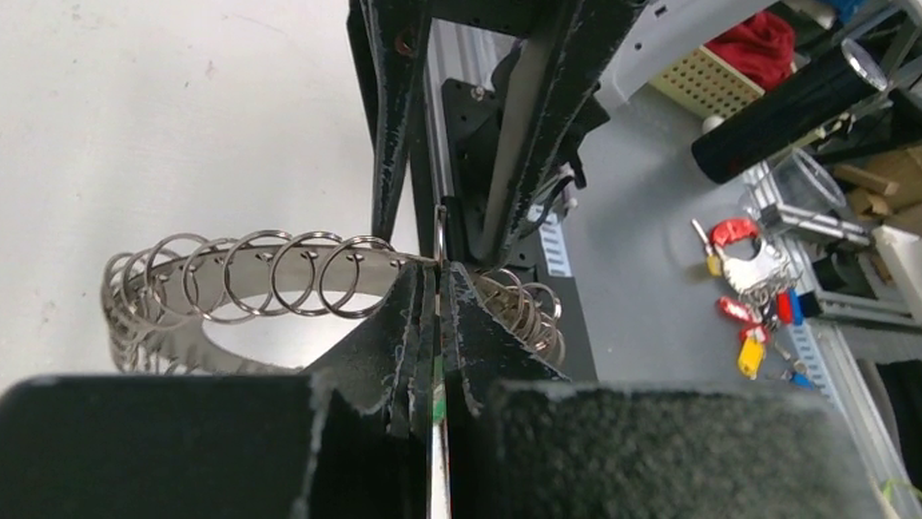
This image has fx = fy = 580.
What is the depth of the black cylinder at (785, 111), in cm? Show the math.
True span ≈ 6.4 cm
Edge pixels: (773, 90), (801, 137)
Apparent span = sqrt((801 - 773)^2 + (137 - 90)^2) = 55 px
Depth = focal length * true span / apparent span = 580 * 6.4 / 55 = 67.5 cm
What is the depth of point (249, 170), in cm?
41.5
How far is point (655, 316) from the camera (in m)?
0.565
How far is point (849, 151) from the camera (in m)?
2.921
